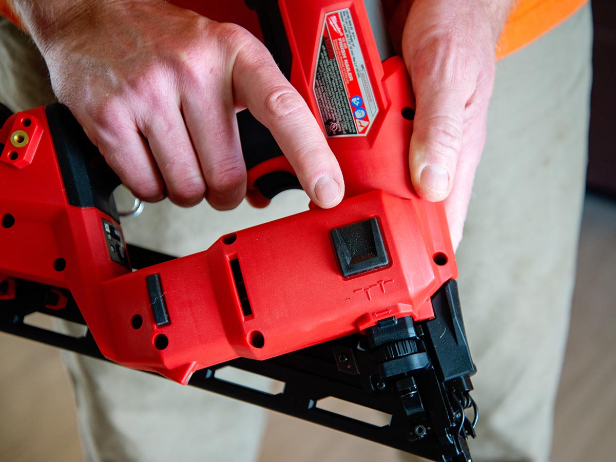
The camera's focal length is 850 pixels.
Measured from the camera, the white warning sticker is 45.3 cm away.
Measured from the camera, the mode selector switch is 41.8 cm away.
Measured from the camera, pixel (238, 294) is 42.5 cm away.
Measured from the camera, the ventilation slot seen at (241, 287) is 42.8 cm away.
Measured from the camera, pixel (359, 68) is 45.2 cm away.
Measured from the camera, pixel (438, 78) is 45.0 cm away.
